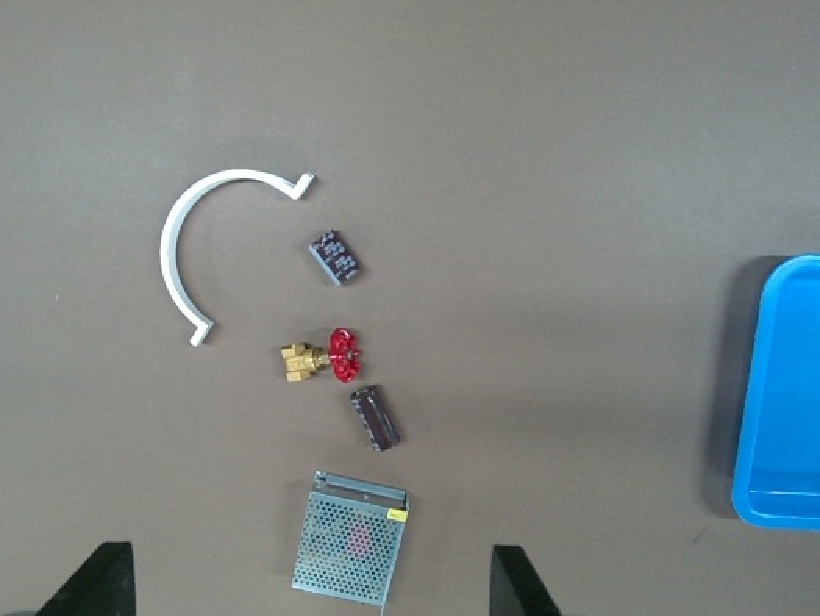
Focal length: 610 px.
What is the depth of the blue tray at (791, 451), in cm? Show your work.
True size: about 25.9 cm
Edges: (788, 260), (788, 527)
Size in pixels = 527 - 260 = 267 px
Depth = focal length * true size / size in pixels = 610 * 25.9 / 267 = 59.2 cm
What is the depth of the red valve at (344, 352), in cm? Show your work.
True size: about 5.0 cm
Edges: (344, 329), (344, 382)
Size in pixels = 382 - 329 = 53 px
Depth = focal length * true size / size in pixels = 610 * 5.0 / 53 = 57.5 cm
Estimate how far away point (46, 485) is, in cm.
65.7
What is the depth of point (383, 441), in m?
0.600
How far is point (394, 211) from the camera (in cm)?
58.2
